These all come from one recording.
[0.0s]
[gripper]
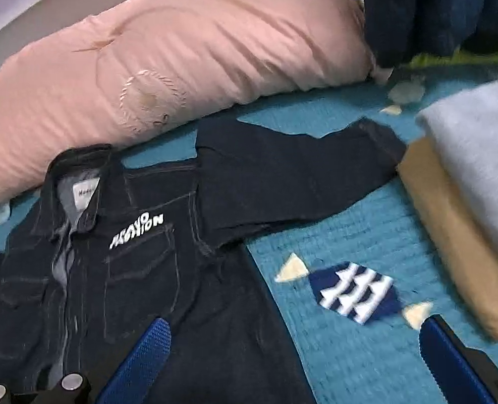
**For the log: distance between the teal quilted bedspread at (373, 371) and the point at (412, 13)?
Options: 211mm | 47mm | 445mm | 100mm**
445mm

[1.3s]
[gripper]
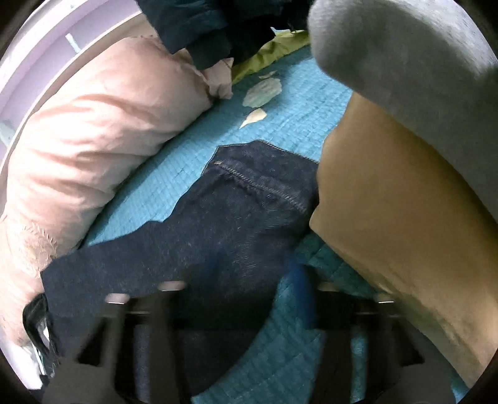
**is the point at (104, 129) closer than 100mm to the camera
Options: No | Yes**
No

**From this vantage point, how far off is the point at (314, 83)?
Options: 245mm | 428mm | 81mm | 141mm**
245mm

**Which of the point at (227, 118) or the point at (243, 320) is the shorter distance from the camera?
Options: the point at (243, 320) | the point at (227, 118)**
the point at (243, 320)

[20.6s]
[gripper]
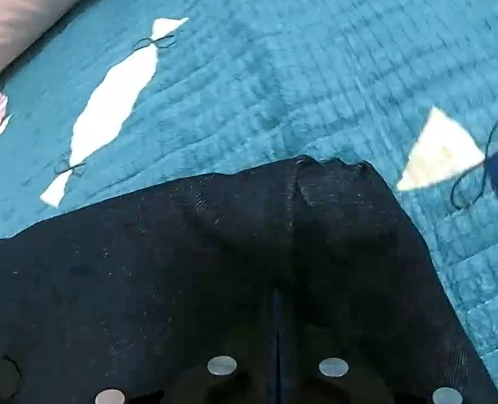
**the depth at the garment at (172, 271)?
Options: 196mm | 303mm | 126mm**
126mm

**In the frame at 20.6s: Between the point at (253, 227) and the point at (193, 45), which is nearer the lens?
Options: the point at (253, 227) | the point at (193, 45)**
the point at (253, 227)

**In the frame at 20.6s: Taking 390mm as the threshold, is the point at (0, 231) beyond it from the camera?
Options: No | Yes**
No

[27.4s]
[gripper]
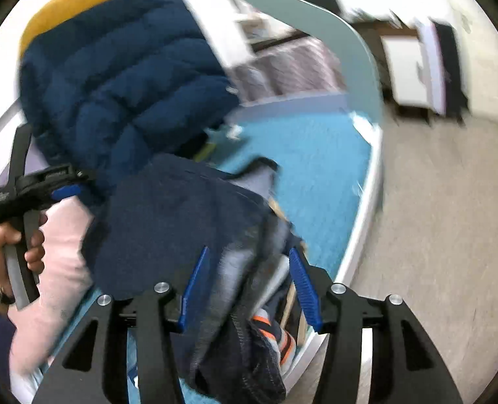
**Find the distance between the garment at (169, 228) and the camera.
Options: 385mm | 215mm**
215mm

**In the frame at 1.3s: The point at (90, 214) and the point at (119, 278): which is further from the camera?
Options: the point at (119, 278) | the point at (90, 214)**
the point at (90, 214)

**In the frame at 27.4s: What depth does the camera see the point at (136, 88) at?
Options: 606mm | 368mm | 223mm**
368mm

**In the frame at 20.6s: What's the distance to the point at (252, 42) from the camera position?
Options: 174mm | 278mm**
174mm

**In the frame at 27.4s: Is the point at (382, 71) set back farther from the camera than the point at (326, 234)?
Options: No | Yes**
Yes

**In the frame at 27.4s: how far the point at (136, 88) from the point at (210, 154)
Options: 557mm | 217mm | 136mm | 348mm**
348mm

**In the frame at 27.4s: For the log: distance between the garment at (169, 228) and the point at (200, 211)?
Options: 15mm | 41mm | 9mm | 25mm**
41mm

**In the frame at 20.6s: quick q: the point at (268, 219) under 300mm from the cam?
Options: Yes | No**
Yes

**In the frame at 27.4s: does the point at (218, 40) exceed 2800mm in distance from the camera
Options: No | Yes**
No

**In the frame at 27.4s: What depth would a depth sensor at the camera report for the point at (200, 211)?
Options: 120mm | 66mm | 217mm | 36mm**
217mm

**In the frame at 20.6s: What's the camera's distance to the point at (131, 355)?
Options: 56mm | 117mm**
117mm

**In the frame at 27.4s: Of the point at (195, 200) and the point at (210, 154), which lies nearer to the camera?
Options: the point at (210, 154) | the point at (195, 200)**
the point at (195, 200)

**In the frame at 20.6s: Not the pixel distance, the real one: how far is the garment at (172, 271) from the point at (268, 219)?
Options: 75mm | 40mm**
40mm

